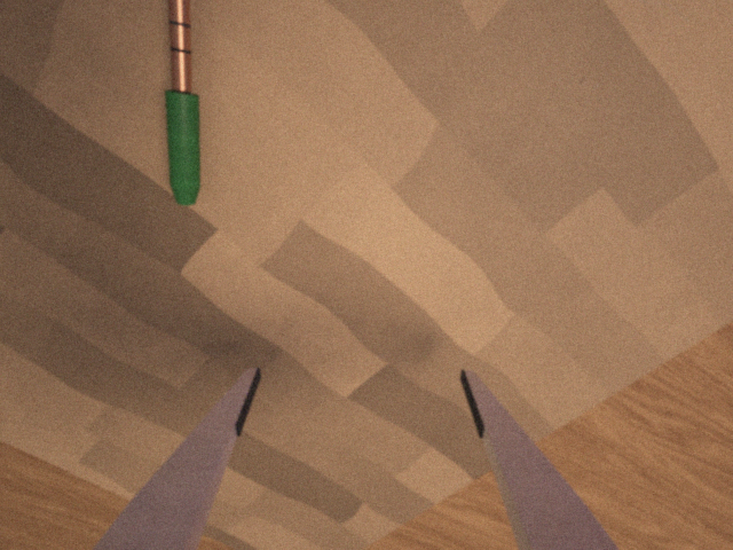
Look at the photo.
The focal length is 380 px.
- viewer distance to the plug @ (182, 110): 5.2 inches
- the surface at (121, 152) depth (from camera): 5.8 inches
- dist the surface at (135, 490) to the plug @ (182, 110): 9.4 inches
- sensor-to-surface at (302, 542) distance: 10.4 inches
